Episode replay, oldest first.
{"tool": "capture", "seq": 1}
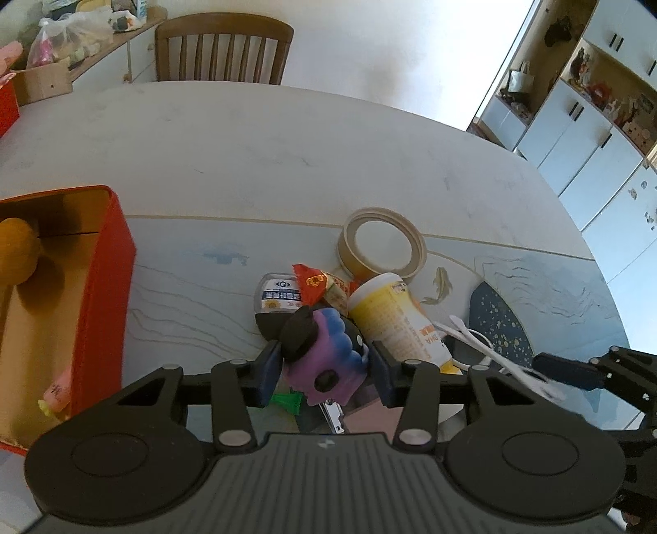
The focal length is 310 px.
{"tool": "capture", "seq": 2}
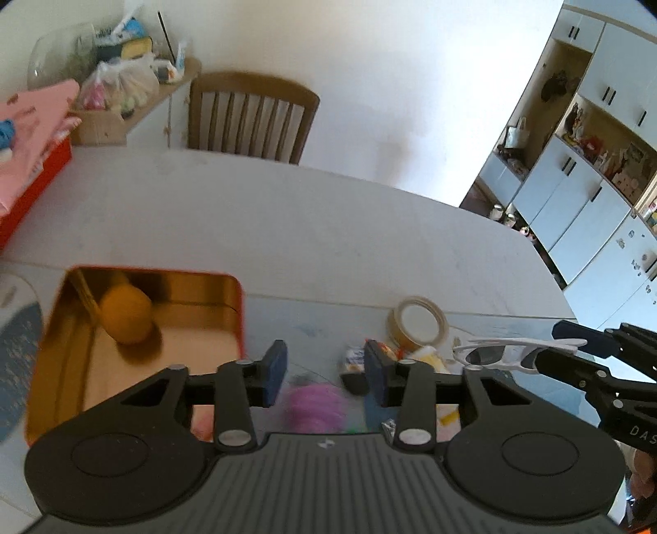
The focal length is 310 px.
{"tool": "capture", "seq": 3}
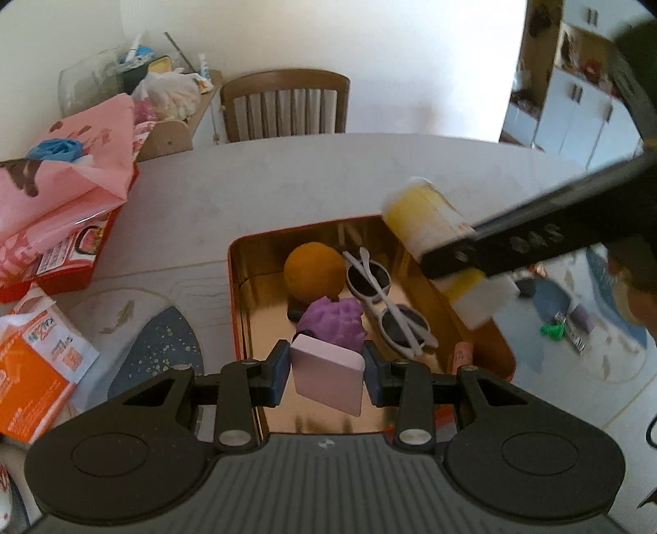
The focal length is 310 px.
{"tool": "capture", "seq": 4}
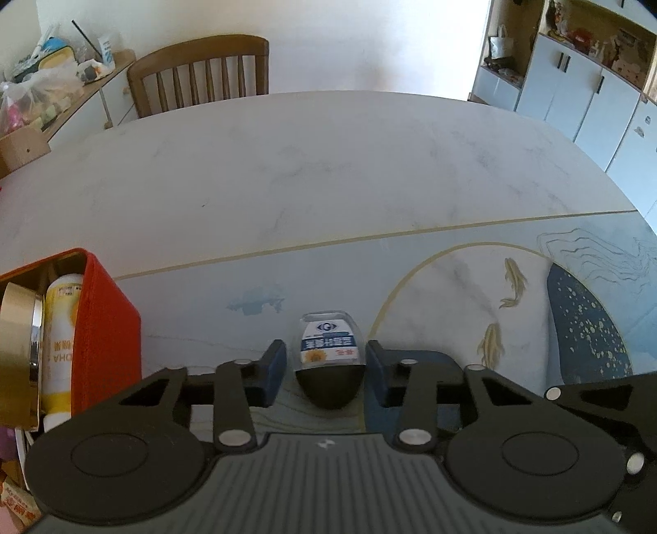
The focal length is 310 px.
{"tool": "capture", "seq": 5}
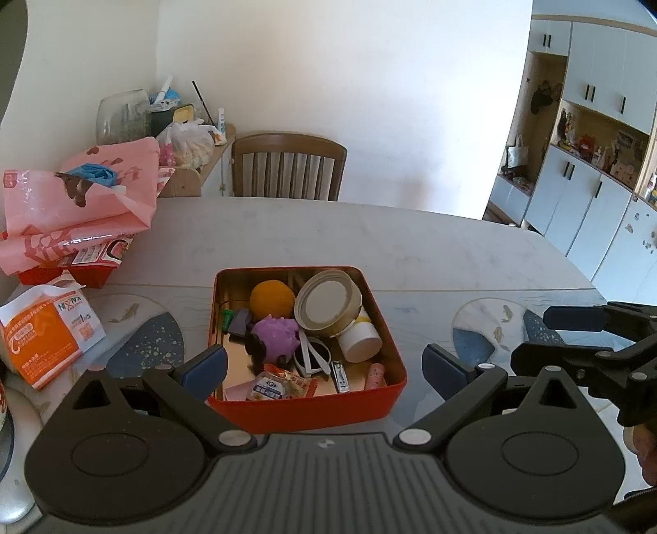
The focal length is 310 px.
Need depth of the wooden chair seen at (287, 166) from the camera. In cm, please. 119.0
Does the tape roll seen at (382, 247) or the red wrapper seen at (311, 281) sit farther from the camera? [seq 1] tape roll
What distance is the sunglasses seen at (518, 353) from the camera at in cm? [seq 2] 18.8
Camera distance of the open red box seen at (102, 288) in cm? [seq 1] 15.0
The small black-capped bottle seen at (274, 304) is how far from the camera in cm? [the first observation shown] 20.7
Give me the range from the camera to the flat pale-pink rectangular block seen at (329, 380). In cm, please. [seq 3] 13.8
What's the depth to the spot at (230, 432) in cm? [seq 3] 6.0
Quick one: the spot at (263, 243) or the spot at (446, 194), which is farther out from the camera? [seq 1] spot at (446, 194)
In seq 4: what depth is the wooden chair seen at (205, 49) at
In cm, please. 69.3
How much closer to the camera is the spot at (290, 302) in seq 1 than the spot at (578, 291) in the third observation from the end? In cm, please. 8.7
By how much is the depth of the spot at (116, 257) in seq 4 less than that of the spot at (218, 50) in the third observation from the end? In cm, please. 61.8
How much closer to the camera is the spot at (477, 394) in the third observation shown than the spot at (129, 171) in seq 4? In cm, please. 20.2
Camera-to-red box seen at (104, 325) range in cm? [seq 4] 12.5
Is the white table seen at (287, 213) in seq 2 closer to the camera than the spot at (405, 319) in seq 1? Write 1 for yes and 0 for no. 0
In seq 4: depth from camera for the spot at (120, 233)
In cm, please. 22.1
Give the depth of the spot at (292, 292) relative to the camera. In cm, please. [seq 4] 19.3
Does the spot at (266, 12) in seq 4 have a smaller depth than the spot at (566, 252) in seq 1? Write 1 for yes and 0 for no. 0
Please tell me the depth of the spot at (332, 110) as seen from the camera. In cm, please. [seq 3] 101.0
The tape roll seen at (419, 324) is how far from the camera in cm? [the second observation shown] 35.4
